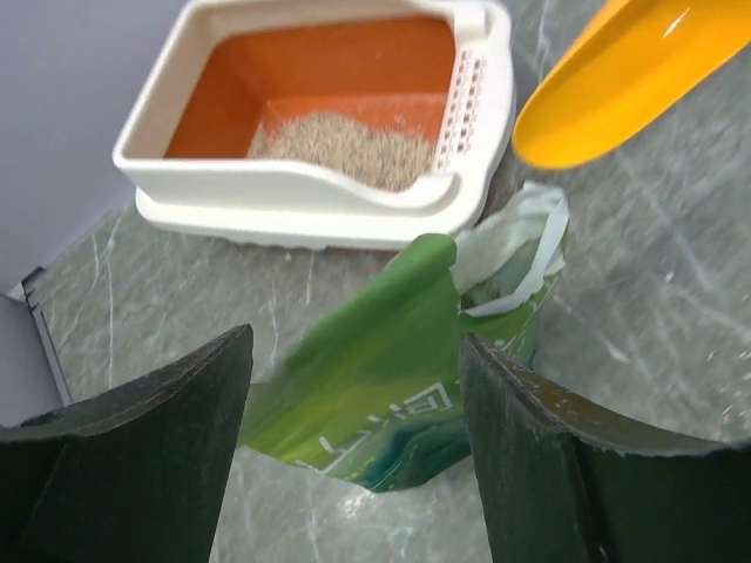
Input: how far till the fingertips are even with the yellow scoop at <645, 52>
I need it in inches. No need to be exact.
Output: Looks like 5 inches.
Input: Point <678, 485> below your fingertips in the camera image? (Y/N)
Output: Y.
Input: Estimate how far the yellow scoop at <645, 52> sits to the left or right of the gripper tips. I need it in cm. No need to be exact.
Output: 13 centimeters right, more or less.
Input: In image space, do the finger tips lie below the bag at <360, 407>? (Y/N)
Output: N.
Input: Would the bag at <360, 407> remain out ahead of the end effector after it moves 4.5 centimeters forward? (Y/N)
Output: N
